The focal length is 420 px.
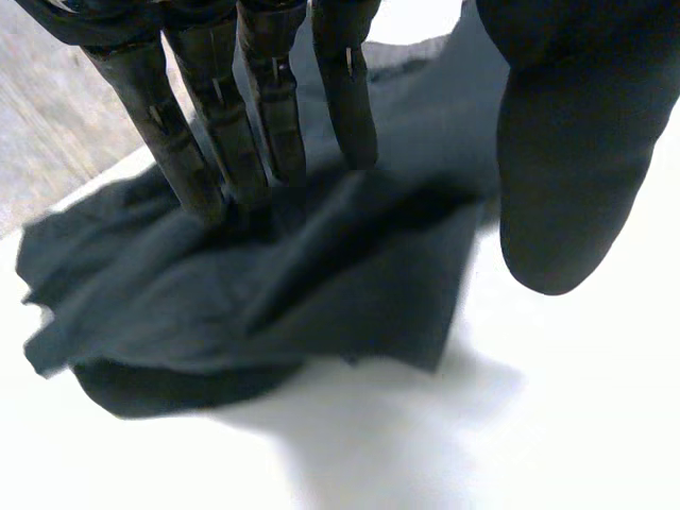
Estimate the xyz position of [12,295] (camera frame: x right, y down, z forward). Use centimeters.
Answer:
(-31.1, 3.5, 39.1)

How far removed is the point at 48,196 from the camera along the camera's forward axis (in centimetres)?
63.6

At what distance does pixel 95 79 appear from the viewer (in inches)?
25.35

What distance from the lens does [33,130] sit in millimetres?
607

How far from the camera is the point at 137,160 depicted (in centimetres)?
64.4

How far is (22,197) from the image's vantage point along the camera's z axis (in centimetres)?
61.5

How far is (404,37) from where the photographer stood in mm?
548

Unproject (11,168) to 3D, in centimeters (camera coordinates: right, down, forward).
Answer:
(-47.8, -13.1, 59.9)

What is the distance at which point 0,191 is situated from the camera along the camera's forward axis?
59.7 cm

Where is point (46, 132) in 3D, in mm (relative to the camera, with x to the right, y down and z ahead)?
(-440, -189, 617)

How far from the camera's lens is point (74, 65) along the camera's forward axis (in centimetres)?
62.3

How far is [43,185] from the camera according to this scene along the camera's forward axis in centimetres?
62.8
